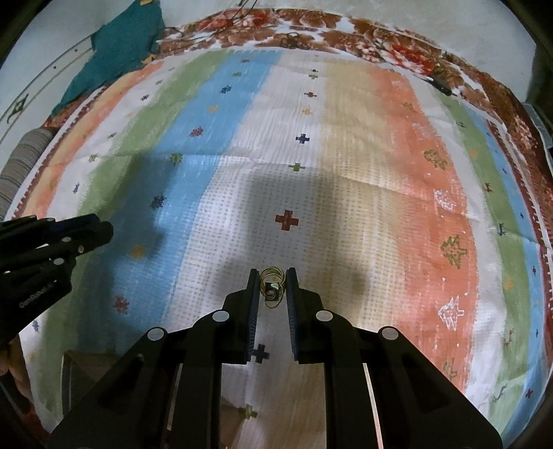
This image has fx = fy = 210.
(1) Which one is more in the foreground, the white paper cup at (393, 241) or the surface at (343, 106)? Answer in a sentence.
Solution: I can't spot any white paper cup.
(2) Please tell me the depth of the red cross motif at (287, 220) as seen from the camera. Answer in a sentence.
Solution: The red cross motif at (287, 220) sits about 18.9 cm away.
